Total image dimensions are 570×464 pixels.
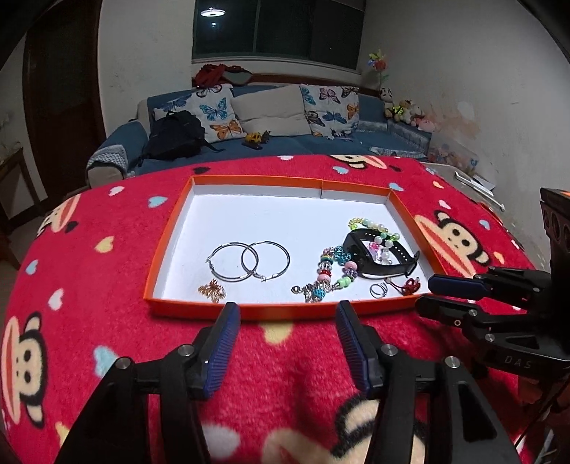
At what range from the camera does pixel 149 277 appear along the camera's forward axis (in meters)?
0.16

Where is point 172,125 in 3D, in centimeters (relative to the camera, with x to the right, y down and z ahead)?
(-69.8, -67.2, 117.1)

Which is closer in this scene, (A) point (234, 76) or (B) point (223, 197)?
(B) point (223, 197)

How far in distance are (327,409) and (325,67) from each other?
294.7 cm

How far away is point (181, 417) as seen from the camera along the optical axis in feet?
0.14

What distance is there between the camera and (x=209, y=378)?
0.07 m

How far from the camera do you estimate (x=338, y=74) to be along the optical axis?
2.25 metres

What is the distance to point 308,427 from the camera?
0.381ft

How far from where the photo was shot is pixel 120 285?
0.618 ft

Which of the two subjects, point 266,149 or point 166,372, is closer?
point 166,372

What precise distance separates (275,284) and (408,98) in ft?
8.44

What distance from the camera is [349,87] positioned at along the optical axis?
1715 millimetres

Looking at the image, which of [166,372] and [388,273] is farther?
[388,273]

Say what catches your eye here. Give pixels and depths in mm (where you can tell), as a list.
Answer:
- silver ring [377, 289]
- black backpack [175, 135]: 1156 mm
- cloth [103, 285]: 183 mm
- pastel bead bracelet [378, 239]
- small gold charm [212, 291]: 196 mm
- colourful bead bracelet [329, 274]

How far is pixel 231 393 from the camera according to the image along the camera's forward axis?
0.13 metres

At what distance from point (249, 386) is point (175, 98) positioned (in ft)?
5.90

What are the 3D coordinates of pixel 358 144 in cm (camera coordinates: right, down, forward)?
(58.0, -70.3, 163.9)

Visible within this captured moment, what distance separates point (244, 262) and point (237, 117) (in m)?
1.60
